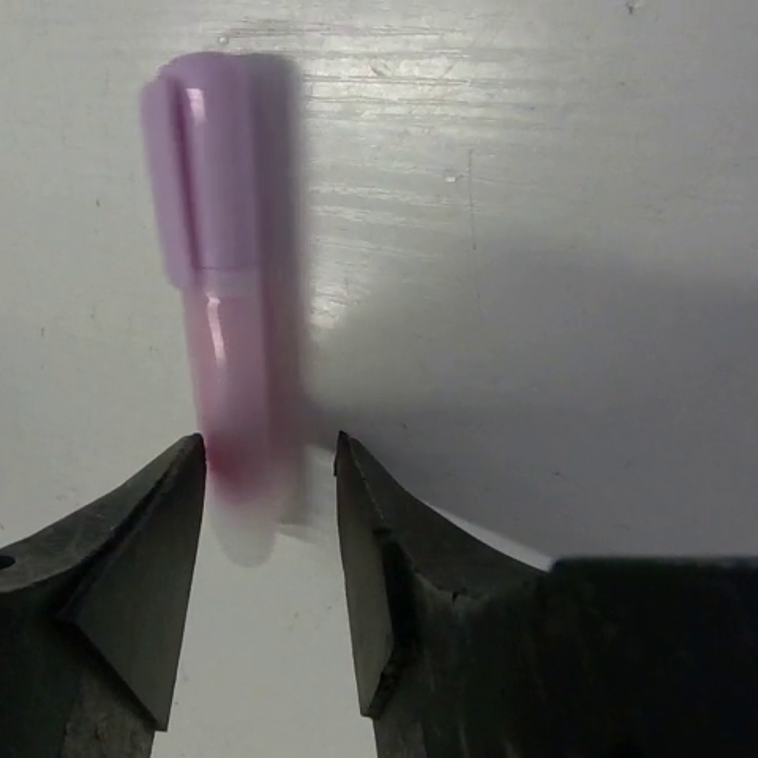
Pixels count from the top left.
Guess how far the purple-pink pen cap located at <195, 106> is from the lens.
A) 244 mm
B) 514 mm
C) 1083 mm
D) 116 mm

D

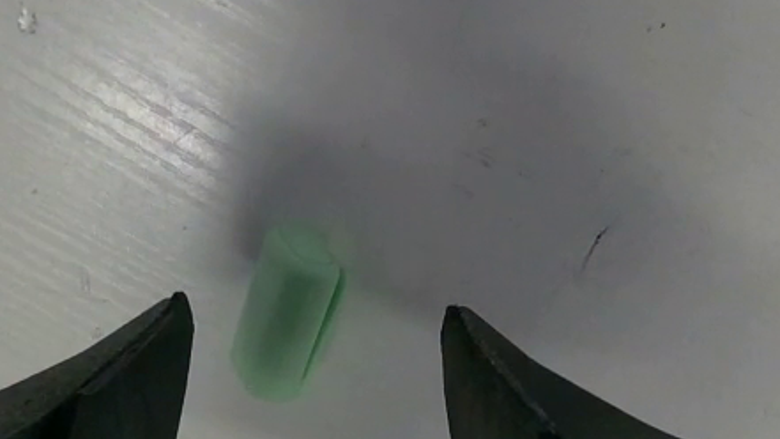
Guess how far the mint-green pen cap located at <298, 280> is from the lens.
A) 116 mm
B) 172 mm
C) 253 mm

B

